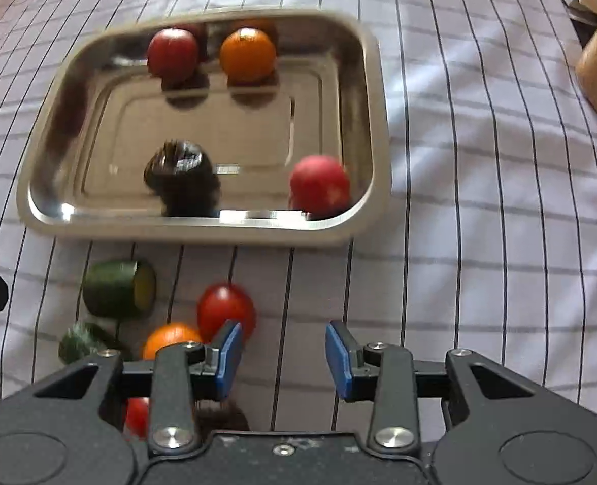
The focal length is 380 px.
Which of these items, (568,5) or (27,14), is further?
(27,14)

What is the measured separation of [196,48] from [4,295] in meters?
0.21

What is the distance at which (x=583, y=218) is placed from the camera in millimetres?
233

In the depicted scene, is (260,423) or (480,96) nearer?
(260,423)

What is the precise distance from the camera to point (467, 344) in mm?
214

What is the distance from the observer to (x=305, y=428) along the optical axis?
205 mm

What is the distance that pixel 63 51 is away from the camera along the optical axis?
0.30m

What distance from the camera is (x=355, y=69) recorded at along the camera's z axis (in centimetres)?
24.6

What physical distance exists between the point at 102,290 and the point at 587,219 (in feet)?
1.13

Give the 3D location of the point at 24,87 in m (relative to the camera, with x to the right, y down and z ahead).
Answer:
(-0.282, -0.161, 0.291)

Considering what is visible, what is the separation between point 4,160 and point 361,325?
0.34 metres

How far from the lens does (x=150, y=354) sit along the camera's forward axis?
18.7cm

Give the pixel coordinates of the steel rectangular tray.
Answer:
[378,117]

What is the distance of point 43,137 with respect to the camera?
232 millimetres

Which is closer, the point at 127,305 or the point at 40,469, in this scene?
the point at 40,469

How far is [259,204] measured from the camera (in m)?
0.24

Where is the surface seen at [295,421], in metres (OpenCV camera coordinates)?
(-0.001, 0.106, 0.206)

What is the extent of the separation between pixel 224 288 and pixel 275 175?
0.284ft

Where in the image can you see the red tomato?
[225, 309]
